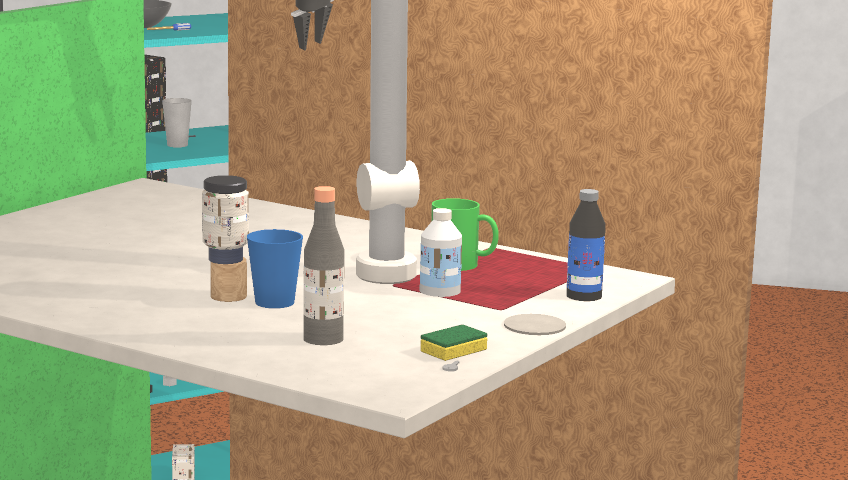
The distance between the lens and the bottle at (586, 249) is 9 ft.
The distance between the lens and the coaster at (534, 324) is 9 ft.
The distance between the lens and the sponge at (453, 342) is 9 ft.
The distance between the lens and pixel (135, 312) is 9 ft.
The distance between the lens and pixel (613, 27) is 11 ft.
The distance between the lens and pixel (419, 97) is 12 ft.
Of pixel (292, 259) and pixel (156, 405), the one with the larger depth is pixel (156, 405).
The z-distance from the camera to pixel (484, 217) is 10 ft.
